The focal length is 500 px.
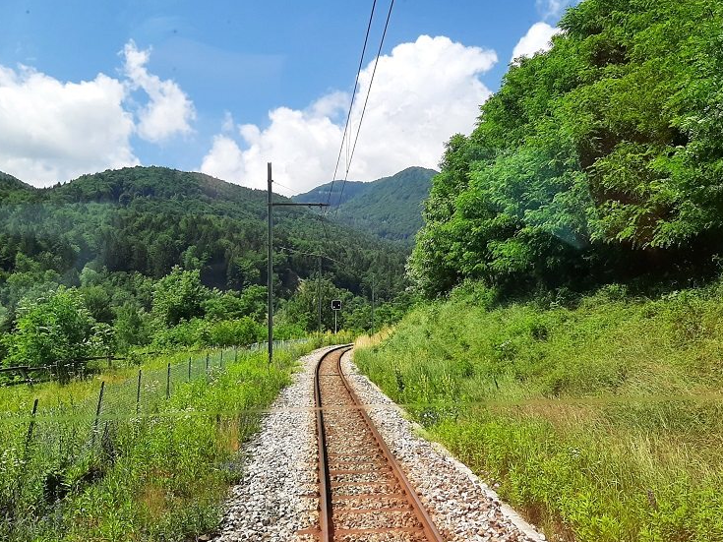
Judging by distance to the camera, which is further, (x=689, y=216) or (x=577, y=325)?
(x=577, y=325)

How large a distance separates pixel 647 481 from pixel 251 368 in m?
16.1

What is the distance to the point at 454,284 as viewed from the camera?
31.4m

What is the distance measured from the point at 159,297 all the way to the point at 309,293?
887 inches

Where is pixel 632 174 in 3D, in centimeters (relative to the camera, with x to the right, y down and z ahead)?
(717, -254, 1313)

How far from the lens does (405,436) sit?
1047cm

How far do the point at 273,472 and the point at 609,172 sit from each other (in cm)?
1154

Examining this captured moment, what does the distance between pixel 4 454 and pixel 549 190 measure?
611 inches

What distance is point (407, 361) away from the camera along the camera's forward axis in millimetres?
17760

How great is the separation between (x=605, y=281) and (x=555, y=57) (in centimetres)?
917

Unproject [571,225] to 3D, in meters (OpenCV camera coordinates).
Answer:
(6.47, -1.39, 15.35)

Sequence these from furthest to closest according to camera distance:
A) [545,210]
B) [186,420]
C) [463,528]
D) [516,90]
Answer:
[516,90] → [545,210] → [186,420] → [463,528]

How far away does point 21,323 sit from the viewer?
75.5ft

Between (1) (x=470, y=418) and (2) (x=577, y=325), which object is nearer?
(1) (x=470, y=418)

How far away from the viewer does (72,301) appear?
81.6ft

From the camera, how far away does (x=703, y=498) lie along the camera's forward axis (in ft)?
15.5

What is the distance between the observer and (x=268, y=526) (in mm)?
6034

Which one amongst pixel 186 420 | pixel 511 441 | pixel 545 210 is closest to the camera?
pixel 511 441

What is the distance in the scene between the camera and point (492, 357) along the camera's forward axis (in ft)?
47.4

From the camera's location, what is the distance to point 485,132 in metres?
24.1

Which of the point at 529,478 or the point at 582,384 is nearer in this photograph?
the point at 529,478

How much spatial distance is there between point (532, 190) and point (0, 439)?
51.1 feet

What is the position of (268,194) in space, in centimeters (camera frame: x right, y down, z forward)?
(-443, -364, 2395)
